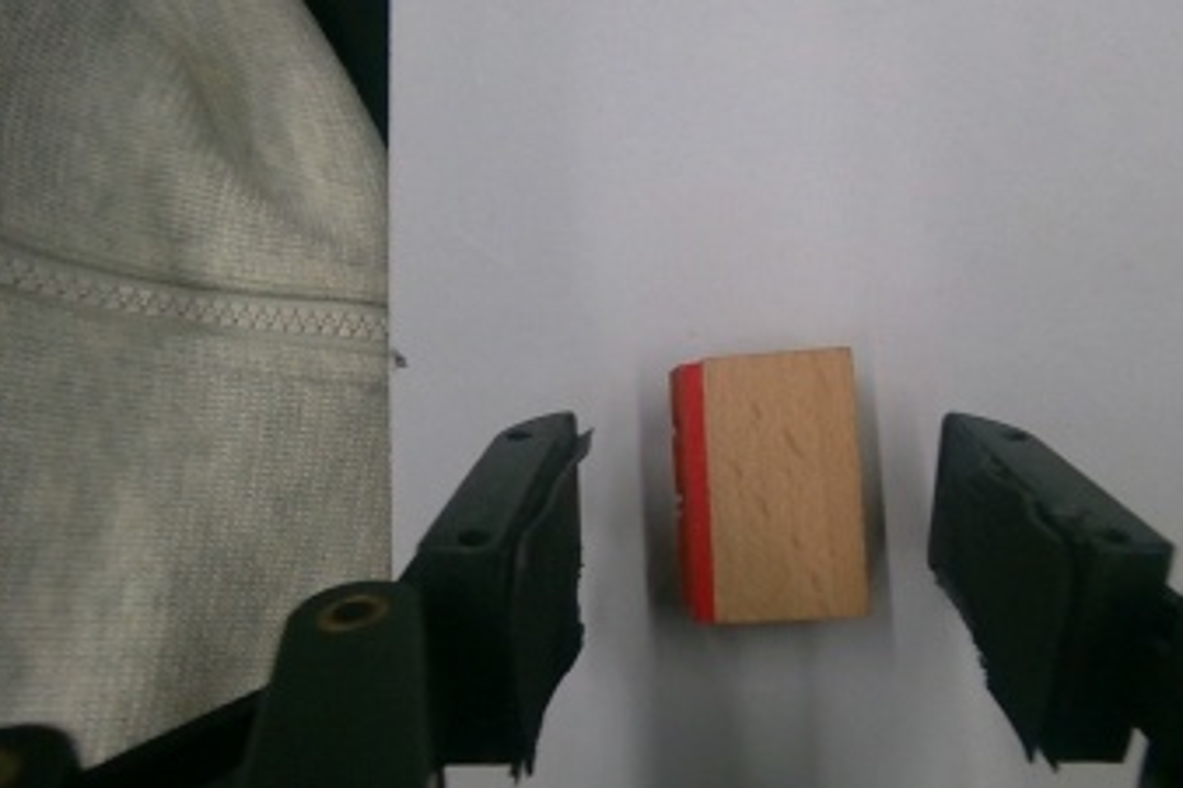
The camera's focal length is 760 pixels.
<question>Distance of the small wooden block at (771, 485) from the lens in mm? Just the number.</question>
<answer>100</answer>
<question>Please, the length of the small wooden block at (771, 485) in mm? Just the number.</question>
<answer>35</answer>
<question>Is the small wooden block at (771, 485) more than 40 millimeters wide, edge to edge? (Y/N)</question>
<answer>N</answer>
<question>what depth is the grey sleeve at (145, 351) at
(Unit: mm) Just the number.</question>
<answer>147</answer>
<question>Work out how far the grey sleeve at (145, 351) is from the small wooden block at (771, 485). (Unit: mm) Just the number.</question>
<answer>128</answer>
